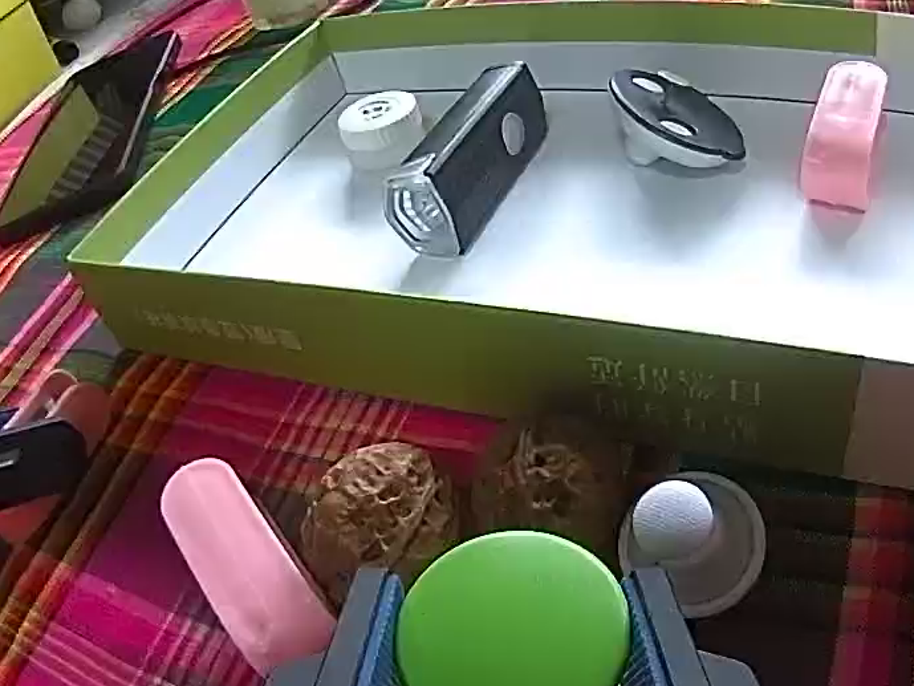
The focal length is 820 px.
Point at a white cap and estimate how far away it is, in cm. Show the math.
Pixel: (377, 122)
Edges: (342, 144), (421, 116)
Size in pixels = sqrt((421 - 342)^2 + (144 - 116)^2) = 84 px
True size: about 2.7 cm
Depth = focal length * true size / size in pixels = 820 * 2.7 / 84 = 26.4 cm
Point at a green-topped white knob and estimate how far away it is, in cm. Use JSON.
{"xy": [514, 642], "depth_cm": 10.5}
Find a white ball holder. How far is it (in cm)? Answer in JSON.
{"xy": [694, 528], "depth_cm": 12.0}
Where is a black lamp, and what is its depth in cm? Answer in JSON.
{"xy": [471, 161], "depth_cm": 21.7}
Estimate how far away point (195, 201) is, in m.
0.25
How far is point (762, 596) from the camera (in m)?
0.14
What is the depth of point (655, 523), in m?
0.12
